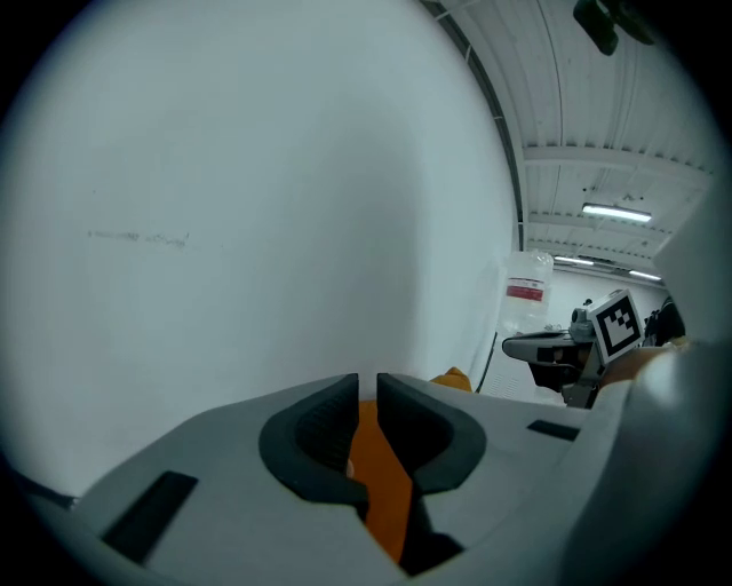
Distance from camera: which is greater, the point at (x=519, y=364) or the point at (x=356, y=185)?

The point at (x=519, y=364)

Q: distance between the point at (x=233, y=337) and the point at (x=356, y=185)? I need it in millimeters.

Roughly 238 mm

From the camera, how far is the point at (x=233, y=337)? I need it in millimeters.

Roughly 148 mm

